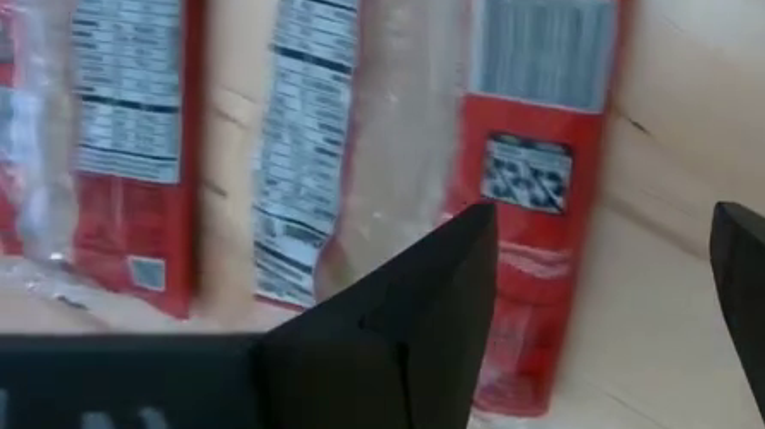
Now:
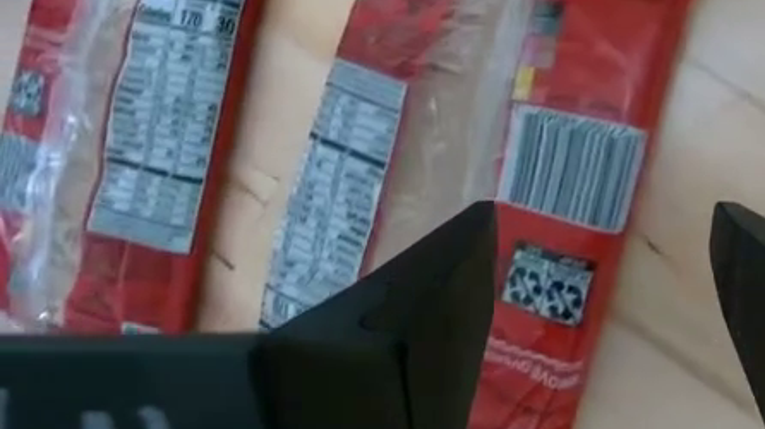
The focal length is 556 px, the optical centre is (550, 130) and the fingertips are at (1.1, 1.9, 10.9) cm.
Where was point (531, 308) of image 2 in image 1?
[512, 200]
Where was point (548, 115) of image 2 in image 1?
out of view
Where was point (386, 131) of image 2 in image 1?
[346, 32]
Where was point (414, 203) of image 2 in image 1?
[383, 106]
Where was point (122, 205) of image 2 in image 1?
[104, 141]
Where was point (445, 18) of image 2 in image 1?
out of view
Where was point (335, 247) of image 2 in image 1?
[313, 161]
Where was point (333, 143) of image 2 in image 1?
[294, 52]
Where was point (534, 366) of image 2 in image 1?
[521, 258]
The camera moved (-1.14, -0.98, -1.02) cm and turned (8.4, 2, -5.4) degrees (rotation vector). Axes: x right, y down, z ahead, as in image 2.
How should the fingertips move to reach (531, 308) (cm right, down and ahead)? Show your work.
Same point in image 1: (512, 200)
Lens distortion: small
Without the rotation = (512, 200) rotated by (-8.4, -2, 5.4) degrees = (480, 280)
Disparity in x = 480 - 531 = -51 px
Pixels from centre = 480 - 550 = -70 px
Depth = (focal length * move right - pixels from centre * move ahead) / disparity = (556 * (-1.14) - (-70) * (-1.02)) / (-51) = (-633.84 - 71.4) / (-51) = -705.24 / (-51) = 13.8 cm
Right of the camera = (x - centre x) * depth / focal length = (531 - 550) * 13.8 / 556 = -0.5 cm
Down from the camera = (y - centre y) * depth / focal length = (308 - 130) * 13.8 / 556 = 4.4 cm
Offset = (right, down, depth) - fingertips = (-0.5, 4.4, 13.8) - (1.1, 1.9, 10.9) = (-1.6, 2.5, 2.9) cm
If I closed now, would that point be between the fingertips? no
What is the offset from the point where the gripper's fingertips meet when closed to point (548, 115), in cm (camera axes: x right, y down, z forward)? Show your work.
Same point in image 1: out of view, so can't triangulate
Depth: about 14.2 cm
Right of the camera = (x - centre x) * depth / focal length = (548 - 550) * 14.2 / 556 = -0.1 cm
Down from the camera = (y - centre y) * depth / focal length = (115 - 130) * 14.2 / 556 = -0.4 cm
Offset = (right, down, depth) - fingertips = (-0.1, -0.4, 14.2) - (1.1, 1.9, 10.9) = (-1.2, -2.3, 3.3) cm
If I closed now, would that point be between the fingertips? no
